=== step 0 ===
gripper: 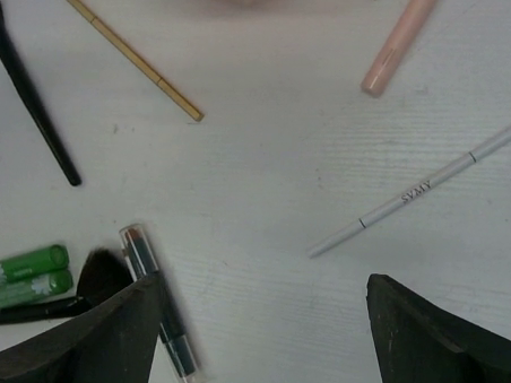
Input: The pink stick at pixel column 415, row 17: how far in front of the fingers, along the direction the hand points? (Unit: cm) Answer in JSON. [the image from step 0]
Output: {"answer_cm": 17.6}
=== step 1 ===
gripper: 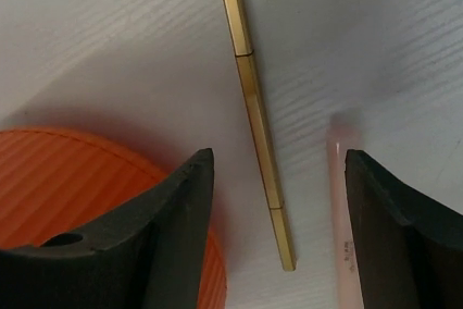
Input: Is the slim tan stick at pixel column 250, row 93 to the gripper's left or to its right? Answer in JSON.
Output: {"answer": "left"}
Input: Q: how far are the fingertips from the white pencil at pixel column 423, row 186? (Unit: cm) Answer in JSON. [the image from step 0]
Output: {"answer_cm": 15.2}
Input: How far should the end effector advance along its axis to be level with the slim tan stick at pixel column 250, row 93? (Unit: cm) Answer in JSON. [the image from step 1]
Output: {"answer_cm": 3.0}
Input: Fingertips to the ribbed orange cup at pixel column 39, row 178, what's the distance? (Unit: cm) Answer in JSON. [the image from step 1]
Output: {"answer_cm": 8.2}
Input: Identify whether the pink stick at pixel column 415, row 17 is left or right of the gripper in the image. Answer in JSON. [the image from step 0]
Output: {"answer": "right"}
